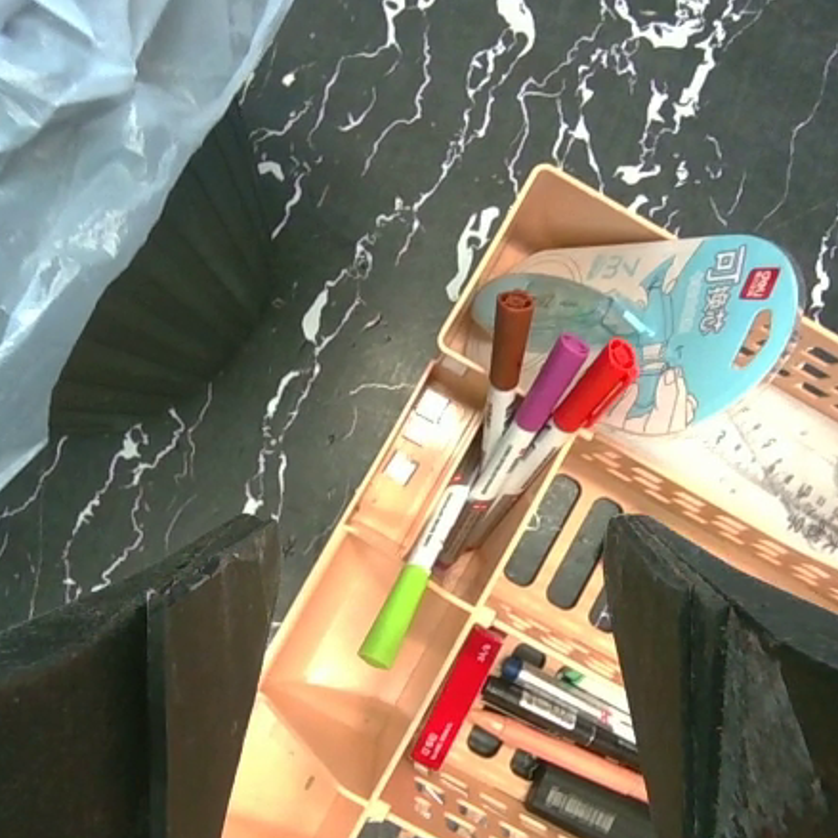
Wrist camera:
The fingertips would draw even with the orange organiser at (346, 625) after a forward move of 66 millimetres.
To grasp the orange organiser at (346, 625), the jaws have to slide left.
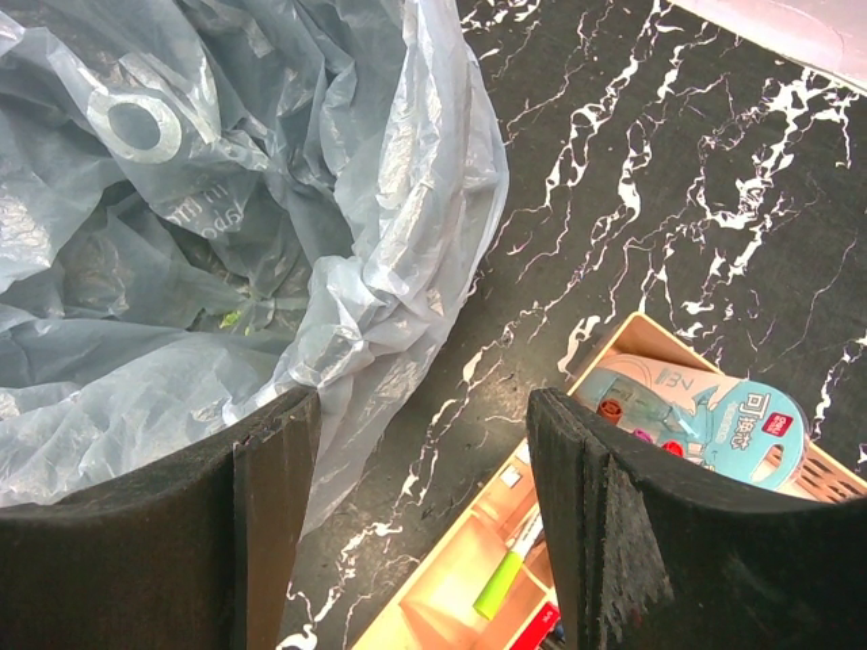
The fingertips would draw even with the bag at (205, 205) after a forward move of 174 millimetres.
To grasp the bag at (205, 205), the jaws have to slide left.
